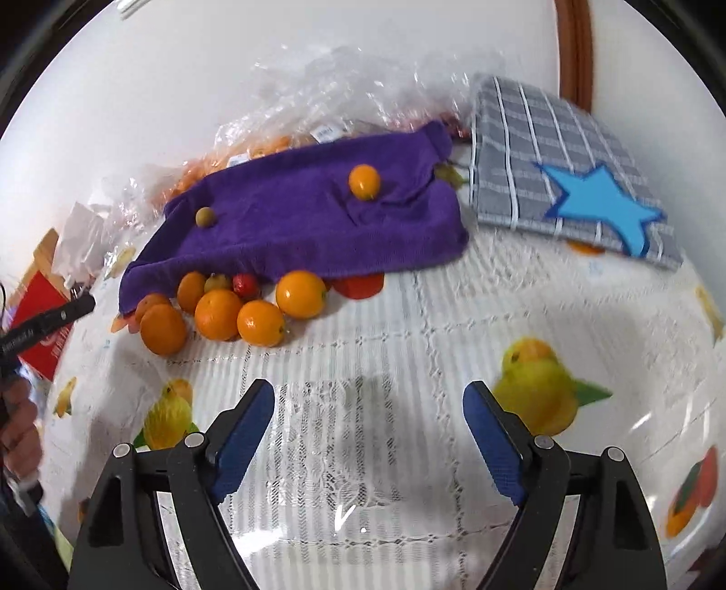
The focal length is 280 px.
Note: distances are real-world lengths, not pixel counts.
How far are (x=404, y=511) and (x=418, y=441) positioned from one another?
38 millimetres

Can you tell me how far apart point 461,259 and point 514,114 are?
257mm

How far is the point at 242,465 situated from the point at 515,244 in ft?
0.745

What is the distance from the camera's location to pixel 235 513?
4.46 inches

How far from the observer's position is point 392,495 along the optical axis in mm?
114

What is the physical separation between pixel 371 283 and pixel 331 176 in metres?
0.180

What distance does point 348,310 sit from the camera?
7.51 inches

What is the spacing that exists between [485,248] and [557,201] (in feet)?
0.296

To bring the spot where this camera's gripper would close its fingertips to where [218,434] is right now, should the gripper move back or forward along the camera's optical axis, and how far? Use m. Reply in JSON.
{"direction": "back", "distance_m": 0.060}

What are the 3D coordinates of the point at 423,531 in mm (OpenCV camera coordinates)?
(26, 105, 100)

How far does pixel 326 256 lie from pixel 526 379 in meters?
0.153

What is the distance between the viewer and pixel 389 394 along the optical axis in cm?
14.9

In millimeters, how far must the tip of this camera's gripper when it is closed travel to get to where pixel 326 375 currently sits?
43

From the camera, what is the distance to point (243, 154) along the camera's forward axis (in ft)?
1.232

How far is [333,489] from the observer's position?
12.0 centimetres

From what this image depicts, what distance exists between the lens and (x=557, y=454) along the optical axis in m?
0.059

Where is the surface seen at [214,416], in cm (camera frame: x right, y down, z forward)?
(-10.2, 7.1, 15.5)

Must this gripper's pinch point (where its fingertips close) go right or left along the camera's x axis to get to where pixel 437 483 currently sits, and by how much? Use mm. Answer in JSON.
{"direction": "right", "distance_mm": 32}

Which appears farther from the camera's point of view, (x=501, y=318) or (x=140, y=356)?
(x=140, y=356)

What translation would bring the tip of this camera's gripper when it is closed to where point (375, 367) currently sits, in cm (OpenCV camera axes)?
(0.3, -0.2, 3.2)

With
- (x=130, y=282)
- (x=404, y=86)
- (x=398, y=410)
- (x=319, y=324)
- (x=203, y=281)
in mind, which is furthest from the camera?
(x=404, y=86)

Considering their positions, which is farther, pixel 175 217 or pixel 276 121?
pixel 276 121

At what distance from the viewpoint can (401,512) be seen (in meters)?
0.108

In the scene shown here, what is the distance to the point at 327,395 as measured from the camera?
155 mm

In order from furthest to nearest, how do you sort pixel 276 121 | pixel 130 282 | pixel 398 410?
pixel 276 121, pixel 130 282, pixel 398 410

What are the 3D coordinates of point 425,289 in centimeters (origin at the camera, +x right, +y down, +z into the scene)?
(3.9, -1.3, 19.0)
